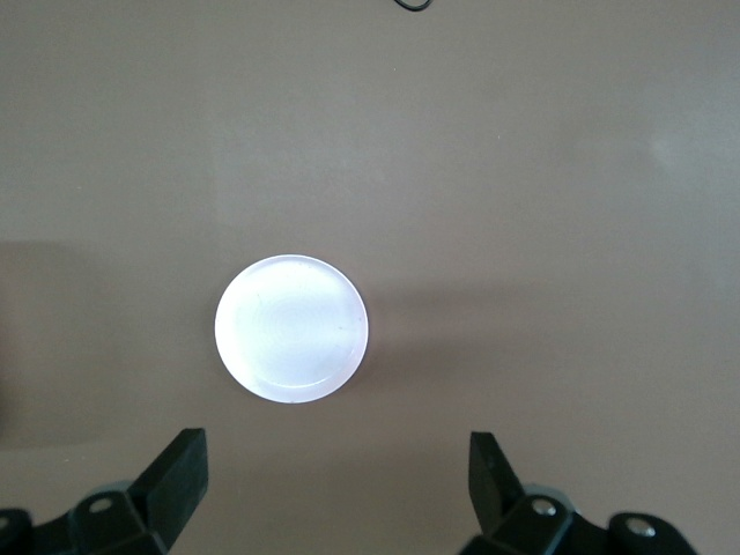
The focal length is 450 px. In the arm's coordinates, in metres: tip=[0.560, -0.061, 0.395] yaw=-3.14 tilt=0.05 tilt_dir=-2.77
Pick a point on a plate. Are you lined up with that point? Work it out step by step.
Plate: pixel (291, 317)
Going straight down, the gripper lands at: (346, 297)
Gap right in the image ≈ -0.068 m
Gap up in the image ≈ -0.025 m
Image right, in the arm's axes = (cos(yaw), sin(yaw)) = (cos(-3.14), sin(-3.14)) = (-1.000, -0.002)
Image up, in the arm's axes = (-sin(yaw), cos(yaw)) = (0.002, -1.000)
Move = gap right · image right + gap up · image up = -0.068 · (-1.000, -0.002) + (-0.025) · (0.002, -1.000) = (0.068, 0.025) m
Goal = tip + move = (0.560, -0.061) + (0.068, 0.025) = (0.628, -0.036) m
Distance to move = √(0.068² + 0.025²) = 0.072 m
Lined up (within 0.02 m)? 0.072 ≥ 0.02, so no
